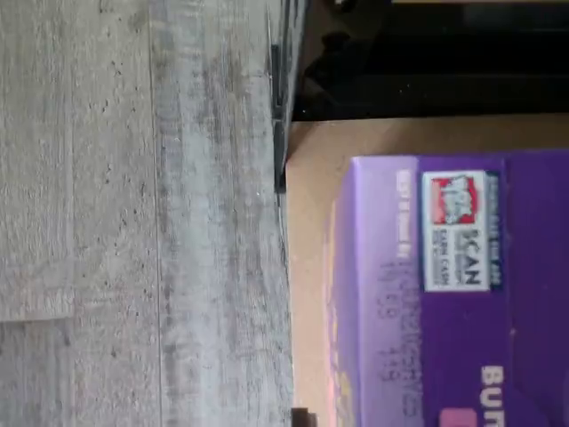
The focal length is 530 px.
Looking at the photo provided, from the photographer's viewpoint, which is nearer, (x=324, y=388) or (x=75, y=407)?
(x=324, y=388)

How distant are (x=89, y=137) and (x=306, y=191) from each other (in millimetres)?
172

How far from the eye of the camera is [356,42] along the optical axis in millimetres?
227

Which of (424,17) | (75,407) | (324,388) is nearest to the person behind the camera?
(424,17)

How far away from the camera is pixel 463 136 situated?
0.319 m

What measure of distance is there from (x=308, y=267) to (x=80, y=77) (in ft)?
0.722

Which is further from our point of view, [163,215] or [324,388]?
[163,215]

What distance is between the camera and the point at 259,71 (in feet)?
1.300

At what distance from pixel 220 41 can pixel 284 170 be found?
13.0 centimetres

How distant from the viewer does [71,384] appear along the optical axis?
36.6 centimetres

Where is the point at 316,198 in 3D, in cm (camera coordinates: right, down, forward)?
(1.4, -1.4, 31.5)

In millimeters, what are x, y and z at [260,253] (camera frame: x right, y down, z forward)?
(-22, 22, 383)

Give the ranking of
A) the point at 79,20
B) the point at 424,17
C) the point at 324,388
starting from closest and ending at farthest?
the point at 424,17
the point at 324,388
the point at 79,20

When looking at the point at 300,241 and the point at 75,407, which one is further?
the point at 75,407

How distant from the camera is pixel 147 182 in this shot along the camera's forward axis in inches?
15.07

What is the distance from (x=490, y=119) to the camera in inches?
12.57

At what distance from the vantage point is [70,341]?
14.52 inches

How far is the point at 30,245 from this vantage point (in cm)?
37.4

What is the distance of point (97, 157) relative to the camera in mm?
382

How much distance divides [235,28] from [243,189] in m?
0.120

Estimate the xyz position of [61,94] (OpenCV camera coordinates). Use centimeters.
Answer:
(-16.4, -9.1, 38.5)

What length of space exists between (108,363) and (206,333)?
0.069 metres

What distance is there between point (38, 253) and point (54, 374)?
0.083 m
